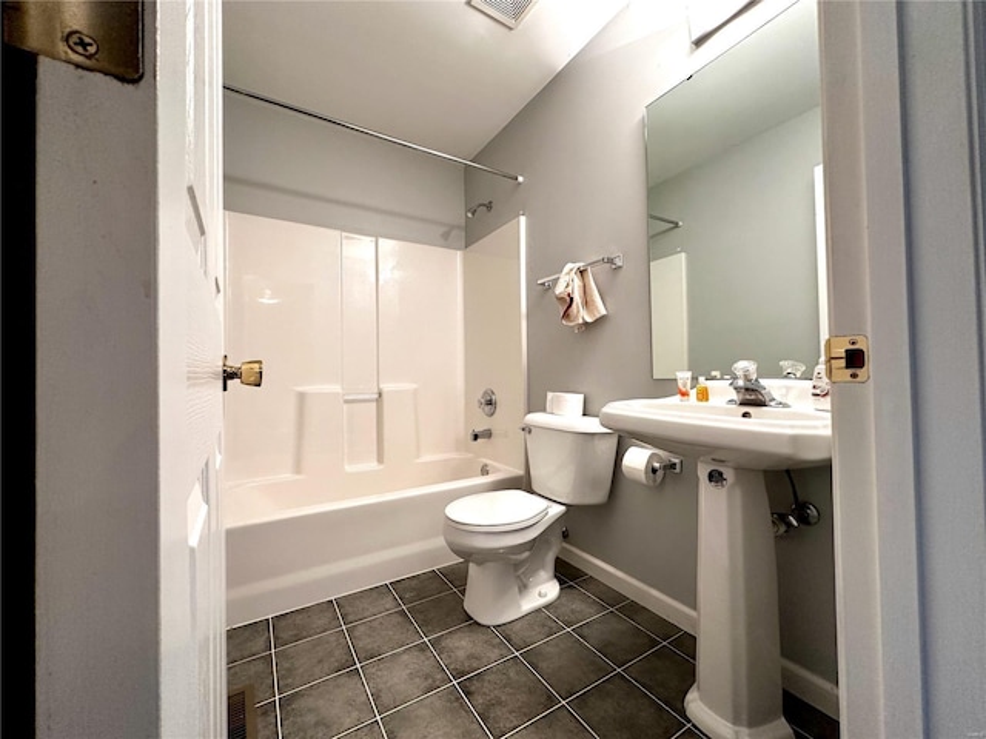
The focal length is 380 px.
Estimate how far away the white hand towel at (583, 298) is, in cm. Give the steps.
Edge pixels: (567, 263), (589, 324)
Physical size ≈ 27.4 cm
Size in the image = √((589 − 567)² + (324 − 263)²) = 65 px
Distance from the camera = focal length × physical size / size in the image = 380 × 27.4 / 65 = 160.2 cm
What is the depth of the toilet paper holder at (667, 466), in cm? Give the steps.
Edge pixels: (651, 466), (682, 466)
Physical size ≈ 10.8 cm
Size in the image = 682 − 651 = 31 px
Distance from the camera = focal length × physical size / size in the image = 380 × 10.8 / 31 = 132.4 cm
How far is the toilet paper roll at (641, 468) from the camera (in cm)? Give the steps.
Edge pixels: (621, 463), (667, 463)
Physical size ≈ 15.3 cm
Size in the image = 667 − 621 = 46 px
Distance from the camera = focal length × physical size / size in the image = 380 × 15.3 / 46 = 126.4 cm
